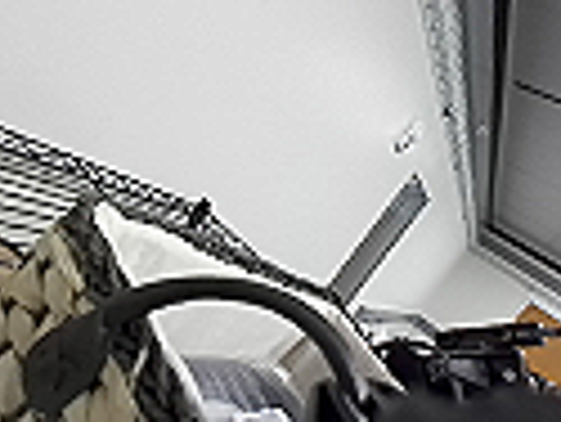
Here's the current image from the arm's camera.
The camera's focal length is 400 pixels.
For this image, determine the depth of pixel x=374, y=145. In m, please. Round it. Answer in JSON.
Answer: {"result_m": 1.42}
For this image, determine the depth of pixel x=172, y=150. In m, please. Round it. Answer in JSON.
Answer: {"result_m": 0.83}
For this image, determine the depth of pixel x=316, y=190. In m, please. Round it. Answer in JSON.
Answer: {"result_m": 1.32}
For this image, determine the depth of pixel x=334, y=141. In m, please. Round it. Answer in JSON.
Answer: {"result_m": 1.22}
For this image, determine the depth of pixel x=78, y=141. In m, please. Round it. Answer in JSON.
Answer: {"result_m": 0.67}
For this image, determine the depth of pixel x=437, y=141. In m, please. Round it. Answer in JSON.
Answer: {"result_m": 1.80}
